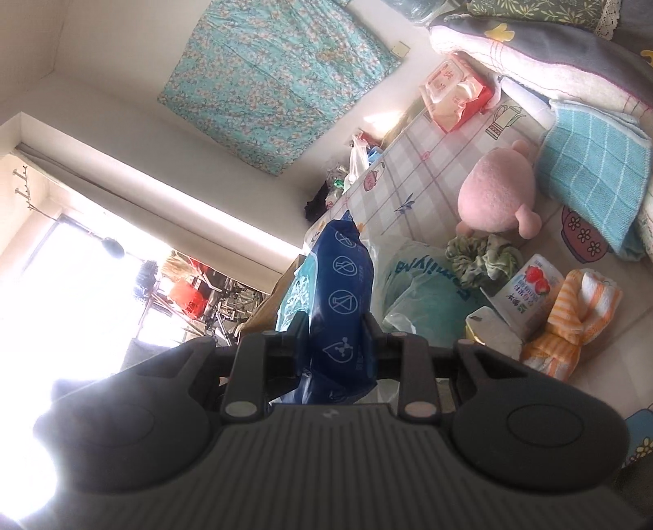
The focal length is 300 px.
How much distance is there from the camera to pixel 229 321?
2233mm

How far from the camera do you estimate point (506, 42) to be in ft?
0.90

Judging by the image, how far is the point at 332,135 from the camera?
78.19 inches

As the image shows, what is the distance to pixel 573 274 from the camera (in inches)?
7.08

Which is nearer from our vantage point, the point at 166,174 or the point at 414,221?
the point at 414,221

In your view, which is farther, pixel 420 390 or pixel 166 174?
pixel 166 174

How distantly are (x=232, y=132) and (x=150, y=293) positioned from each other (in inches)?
62.45

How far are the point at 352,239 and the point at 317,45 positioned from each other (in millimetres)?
1862

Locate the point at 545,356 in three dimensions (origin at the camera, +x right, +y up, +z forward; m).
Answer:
(0.164, -0.083, 0.182)

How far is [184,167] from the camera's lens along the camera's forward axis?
70.23 inches

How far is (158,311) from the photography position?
8.404 ft

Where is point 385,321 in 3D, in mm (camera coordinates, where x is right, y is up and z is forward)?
(52, -70, 290)

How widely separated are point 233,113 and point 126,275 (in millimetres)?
1938

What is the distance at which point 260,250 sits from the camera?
1987mm

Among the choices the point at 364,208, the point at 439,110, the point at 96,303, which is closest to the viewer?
the point at 439,110

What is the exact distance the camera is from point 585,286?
16.5cm

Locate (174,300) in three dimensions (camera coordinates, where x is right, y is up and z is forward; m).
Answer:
(-1.294, -0.426, 2.281)

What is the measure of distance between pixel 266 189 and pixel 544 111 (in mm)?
1997

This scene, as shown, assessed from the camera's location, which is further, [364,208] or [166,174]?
[166,174]

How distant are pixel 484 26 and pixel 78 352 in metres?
3.24

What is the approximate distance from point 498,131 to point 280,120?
1786mm

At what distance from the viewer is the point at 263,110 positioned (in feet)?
6.11

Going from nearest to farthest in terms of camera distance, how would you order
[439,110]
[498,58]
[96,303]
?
[498,58]
[439,110]
[96,303]
